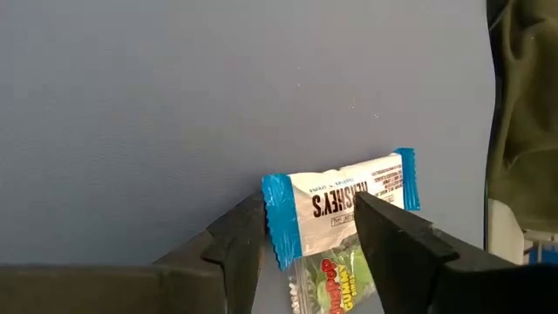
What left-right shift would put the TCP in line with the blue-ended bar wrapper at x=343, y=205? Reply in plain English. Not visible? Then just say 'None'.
Laterally, the blue-ended bar wrapper at x=343, y=205 lies away from the gripper tips by 1.4 centimetres right.

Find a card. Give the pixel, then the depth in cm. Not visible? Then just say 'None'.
None

